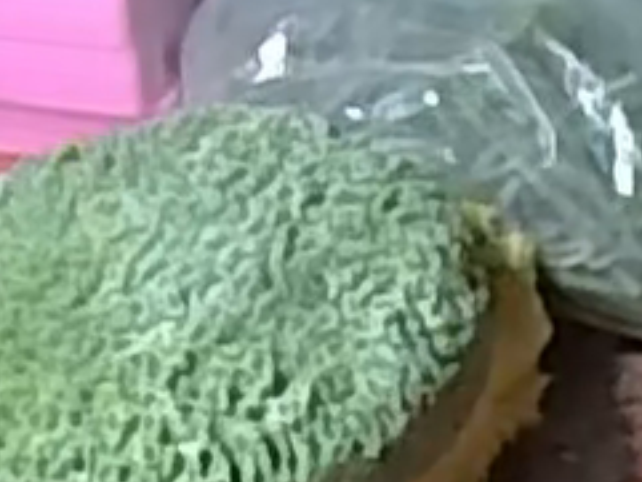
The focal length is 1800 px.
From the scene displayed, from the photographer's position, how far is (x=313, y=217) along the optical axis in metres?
0.323

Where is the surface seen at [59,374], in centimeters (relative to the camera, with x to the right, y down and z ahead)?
(-4.4, 2.2, 29.9)

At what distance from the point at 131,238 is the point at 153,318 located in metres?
0.023

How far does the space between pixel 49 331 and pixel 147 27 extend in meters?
0.147

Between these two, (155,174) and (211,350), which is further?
(155,174)

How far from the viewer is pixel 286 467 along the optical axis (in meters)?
0.287

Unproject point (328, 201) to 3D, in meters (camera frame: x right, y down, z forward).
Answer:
(0.001, -0.007, 0.328)

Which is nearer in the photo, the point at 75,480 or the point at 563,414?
the point at 75,480

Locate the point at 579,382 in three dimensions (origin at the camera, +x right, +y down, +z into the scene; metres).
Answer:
(0.055, 0.030, 0.383)

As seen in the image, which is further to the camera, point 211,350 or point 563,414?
point 563,414

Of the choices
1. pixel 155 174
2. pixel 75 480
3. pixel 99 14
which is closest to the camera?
pixel 75 480

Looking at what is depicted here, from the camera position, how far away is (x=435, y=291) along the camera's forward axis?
1.021 feet

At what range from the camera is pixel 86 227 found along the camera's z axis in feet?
1.082

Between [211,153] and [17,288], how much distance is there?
4.9 centimetres

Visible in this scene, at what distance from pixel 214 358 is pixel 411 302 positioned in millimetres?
35

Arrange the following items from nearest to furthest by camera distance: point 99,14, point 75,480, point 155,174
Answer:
point 75,480 → point 155,174 → point 99,14

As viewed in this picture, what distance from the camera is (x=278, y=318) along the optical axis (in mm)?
305

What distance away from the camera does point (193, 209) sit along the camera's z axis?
0.329 m

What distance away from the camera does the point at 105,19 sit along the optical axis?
0.430 meters

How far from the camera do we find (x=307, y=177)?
0.334 m

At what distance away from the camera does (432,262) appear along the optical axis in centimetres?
31.7

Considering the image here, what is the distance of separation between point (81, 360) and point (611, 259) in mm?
116

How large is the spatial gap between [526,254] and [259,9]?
0.096 metres
